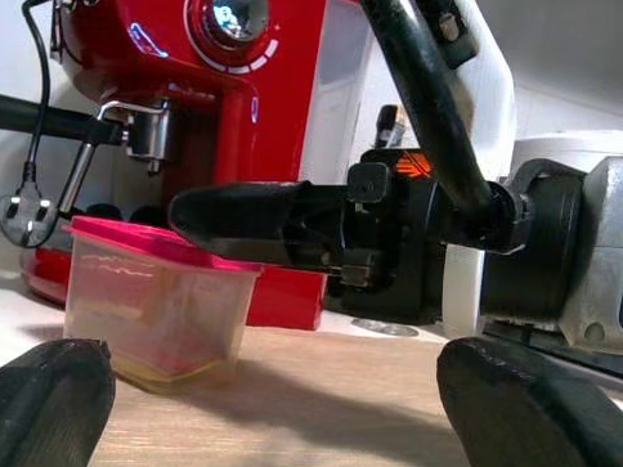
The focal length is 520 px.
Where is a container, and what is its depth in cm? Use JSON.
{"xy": [161, 299], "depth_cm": 23.8}
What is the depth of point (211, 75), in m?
0.394
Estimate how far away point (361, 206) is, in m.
0.162
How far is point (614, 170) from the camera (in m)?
0.139
